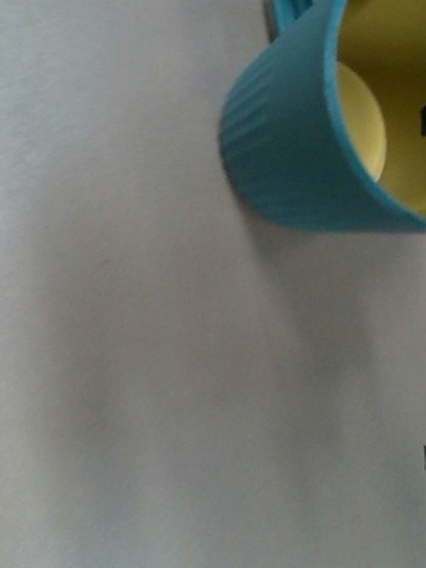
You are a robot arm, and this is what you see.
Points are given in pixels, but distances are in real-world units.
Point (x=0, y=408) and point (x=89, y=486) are four centimetres apart.
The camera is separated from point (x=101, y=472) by twenty-three centimetres.
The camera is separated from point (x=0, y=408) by twenty-one centimetres.
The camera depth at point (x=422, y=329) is twenty-six centimetres.
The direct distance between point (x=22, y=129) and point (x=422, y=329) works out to nineteen centimetres.
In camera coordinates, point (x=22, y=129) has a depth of twenty-one centimetres.
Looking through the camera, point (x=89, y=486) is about twenty-three centimetres away.
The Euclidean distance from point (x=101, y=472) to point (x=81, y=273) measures eight centimetres.
